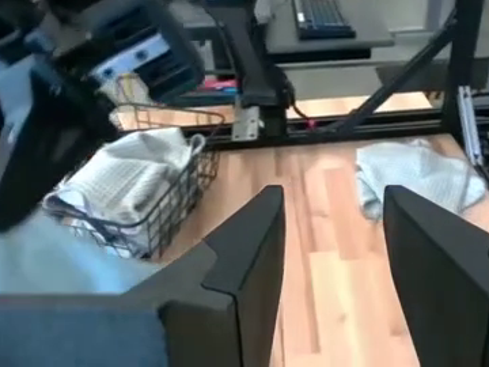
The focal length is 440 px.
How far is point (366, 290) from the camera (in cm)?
59.1
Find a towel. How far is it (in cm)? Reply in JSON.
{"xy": [393, 163], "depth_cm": 74.1}
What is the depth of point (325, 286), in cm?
59.8
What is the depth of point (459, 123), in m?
0.871
